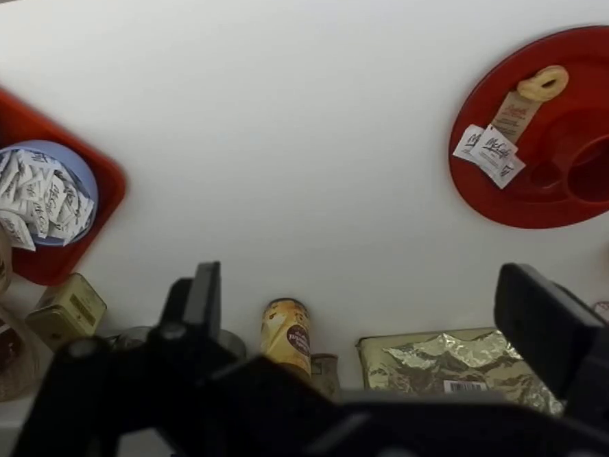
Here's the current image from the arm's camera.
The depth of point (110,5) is 567 mm.
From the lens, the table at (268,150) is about 672 mm away.
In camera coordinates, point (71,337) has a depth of 795 mm.
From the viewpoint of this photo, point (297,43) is 590 mm away.
